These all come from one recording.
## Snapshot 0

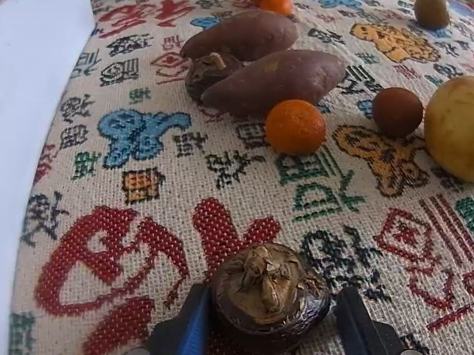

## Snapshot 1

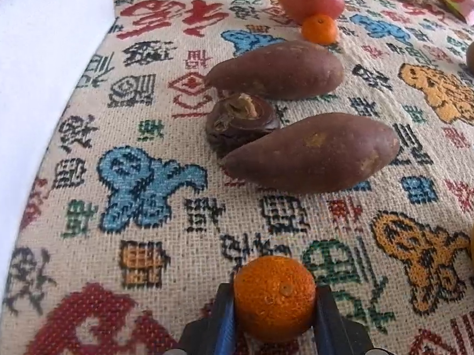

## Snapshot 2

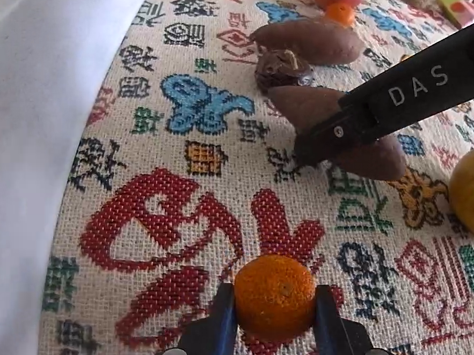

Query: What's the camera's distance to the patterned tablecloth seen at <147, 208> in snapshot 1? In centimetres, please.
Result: 15.5 cm or so.
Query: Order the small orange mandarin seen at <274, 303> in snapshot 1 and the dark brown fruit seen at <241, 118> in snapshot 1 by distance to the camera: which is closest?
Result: The closer one is the small orange mandarin.
